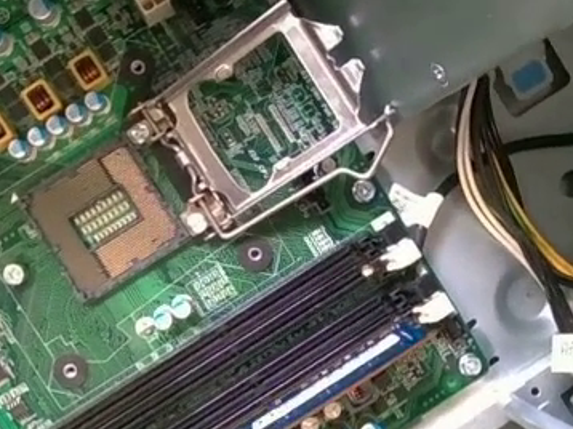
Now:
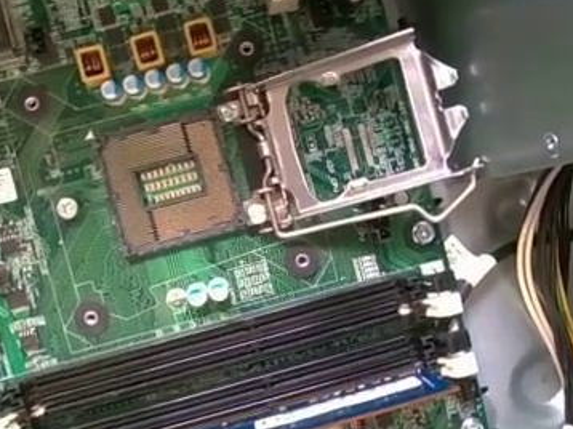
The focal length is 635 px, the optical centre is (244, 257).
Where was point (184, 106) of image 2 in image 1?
[95, 141]
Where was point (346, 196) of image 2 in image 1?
[275, 179]
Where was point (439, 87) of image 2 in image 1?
[328, 47]
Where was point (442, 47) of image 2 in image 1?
[323, 6]
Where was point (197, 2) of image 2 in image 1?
[76, 37]
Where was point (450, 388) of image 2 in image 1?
[428, 335]
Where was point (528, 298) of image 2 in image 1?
[487, 221]
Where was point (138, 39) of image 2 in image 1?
[29, 91]
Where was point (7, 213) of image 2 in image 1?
out of view
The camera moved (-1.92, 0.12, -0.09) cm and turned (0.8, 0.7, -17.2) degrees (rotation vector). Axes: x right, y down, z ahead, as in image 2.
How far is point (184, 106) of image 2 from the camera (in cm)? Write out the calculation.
In image 1: (95, 141)
Lens distortion: small
Corrected for the turn = (95, 141) rotated by (-0.8, -0.7, 17.2) degrees = (127, 110)
Parallax in x = 127 - 184 = -57 px
Pixels from centre = 127 - 244 = -117 px
Depth = (focal length * move right - pixels from centre * move ahead) / parallax = (635 * (-1.92) - (-117) * (-0.09)) / (-57) = (-1219.2 - 10.53) / (-57) = -1229.73 / (-57) = 21.6 cm
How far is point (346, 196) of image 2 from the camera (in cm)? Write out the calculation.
In image 1: (275, 179)
Lens distortion: small
Corrected for the turn = (275, 179) rotated by (-0.8, -0.7, 17.2) degrees = (288, 199)
Parallax in x = 288 - 346 = -58 px
Pixels from centre = 288 - 244 = 44 px
Depth = (focal length * move right - pixels from centre * move ahead) / parallax = (635 * (-1.92) - 44 * (-0.09)) / (-58) = (-1219.2 - (-3.96)) / (-58) = -1215.24 / (-58) = 21.0 cm
